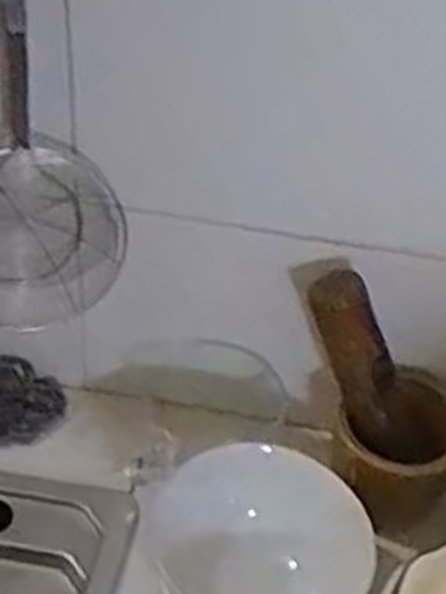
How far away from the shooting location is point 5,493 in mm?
793

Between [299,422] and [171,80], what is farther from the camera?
[299,422]

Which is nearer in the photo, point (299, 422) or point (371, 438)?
point (371, 438)

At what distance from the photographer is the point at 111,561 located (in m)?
0.742

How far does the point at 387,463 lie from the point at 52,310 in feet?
0.917

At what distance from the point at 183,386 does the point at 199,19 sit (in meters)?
0.322

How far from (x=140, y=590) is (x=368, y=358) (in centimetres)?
22.7

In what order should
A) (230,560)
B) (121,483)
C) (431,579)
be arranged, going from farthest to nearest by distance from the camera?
(121,483) → (230,560) → (431,579)

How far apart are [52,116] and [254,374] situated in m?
0.278

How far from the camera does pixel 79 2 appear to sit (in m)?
0.625

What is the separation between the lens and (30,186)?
71.4 cm

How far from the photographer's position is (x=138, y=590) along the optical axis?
729 mm

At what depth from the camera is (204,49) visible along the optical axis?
2.255 feet

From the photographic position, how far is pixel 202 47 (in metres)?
0.686

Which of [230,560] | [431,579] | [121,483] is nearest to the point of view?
[431,579]

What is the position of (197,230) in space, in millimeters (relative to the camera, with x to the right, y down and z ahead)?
(-18, -49, 761)

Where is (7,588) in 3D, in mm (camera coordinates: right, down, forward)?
(-161, 217, 783)

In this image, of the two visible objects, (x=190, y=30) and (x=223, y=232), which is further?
(x=223, y=232)

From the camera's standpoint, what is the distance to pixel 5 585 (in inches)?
30.83

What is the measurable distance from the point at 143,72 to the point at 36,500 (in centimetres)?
33.3

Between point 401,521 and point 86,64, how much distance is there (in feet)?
1.356

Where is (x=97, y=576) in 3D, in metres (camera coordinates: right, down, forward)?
(-0.088, 0.197, 0.738)

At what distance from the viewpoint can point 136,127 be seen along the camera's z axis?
0.716 metres
